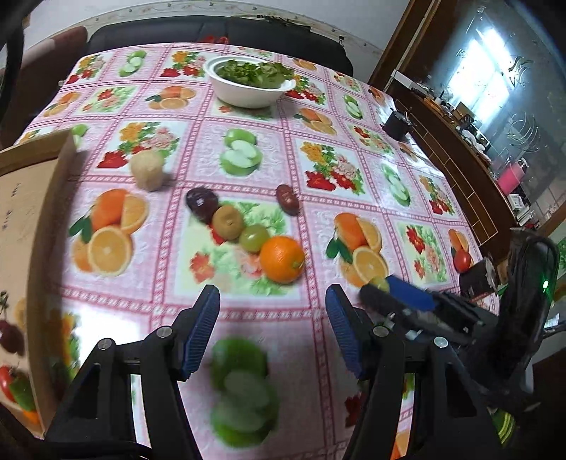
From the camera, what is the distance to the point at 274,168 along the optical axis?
24.1 cm

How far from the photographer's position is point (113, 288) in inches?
5.08

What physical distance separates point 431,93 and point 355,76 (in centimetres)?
61.6

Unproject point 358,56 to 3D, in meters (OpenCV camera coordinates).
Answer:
(0.624, -1.273, 1.098)

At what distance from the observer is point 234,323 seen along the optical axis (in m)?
0.145

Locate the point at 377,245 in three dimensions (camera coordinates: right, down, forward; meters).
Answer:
(0.119, 0.015, 0.224)

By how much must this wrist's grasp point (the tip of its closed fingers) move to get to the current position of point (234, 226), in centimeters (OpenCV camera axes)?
(-2.9, -3.9, 3.6)

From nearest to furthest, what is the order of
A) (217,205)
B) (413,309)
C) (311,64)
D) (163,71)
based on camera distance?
(413,309)
(217,205)
(163,71)
(311,64)

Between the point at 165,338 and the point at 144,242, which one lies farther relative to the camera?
the point at 144,242

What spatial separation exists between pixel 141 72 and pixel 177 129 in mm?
222

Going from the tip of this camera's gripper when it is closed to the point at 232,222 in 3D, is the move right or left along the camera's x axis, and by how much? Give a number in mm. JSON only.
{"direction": "left", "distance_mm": 30}

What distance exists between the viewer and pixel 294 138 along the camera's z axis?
28.4 centimetres

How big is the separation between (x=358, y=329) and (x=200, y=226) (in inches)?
5.77

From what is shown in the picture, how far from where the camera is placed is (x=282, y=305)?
16.2 centimetres

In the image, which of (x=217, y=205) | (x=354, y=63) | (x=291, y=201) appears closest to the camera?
(x=217, y=205)

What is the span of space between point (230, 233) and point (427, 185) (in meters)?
0.383

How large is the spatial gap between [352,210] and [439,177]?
1.056 feet

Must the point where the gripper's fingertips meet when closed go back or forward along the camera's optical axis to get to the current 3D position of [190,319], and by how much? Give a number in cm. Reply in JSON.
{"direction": "back", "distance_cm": 4.8}

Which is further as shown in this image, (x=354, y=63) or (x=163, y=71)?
(x=354, y=63)

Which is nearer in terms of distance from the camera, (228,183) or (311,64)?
(228,183)

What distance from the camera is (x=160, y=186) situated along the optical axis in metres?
0.185

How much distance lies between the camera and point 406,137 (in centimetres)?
45.4

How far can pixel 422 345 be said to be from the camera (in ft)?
0.214

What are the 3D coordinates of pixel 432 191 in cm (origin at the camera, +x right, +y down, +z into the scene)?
(30.6, -7.9, 33.1)

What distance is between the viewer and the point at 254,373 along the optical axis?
12.8 centimetres

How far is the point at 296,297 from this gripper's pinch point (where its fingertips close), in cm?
4.7

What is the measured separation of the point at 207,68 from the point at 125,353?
1.134 feet
